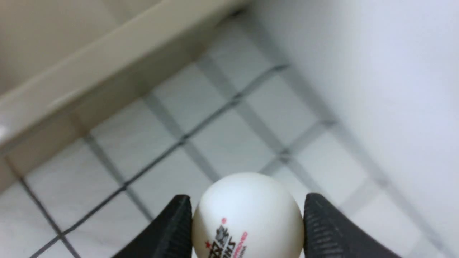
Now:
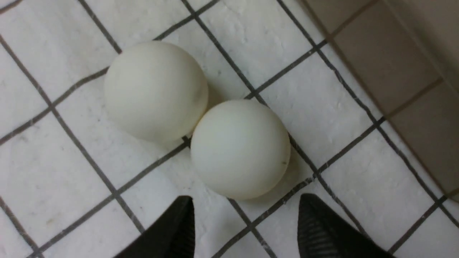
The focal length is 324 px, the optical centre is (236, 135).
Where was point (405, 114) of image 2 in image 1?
out of view
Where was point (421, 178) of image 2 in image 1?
out of view
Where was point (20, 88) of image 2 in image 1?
out of view
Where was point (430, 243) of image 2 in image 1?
out of view
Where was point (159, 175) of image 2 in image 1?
out of view
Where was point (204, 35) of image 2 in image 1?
out of view
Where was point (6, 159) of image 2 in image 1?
out of view
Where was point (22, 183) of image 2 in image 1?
out of view
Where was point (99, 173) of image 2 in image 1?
out of view
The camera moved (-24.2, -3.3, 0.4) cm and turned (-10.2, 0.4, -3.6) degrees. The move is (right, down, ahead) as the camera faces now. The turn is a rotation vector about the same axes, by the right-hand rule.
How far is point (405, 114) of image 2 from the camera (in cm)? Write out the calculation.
Match in image 1: out of view, so can't triangulate
Depth ~ 13.6 cm
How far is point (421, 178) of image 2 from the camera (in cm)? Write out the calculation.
Match in image 1: out of view, so can't triangulate
Depth ~ 16.0 cm
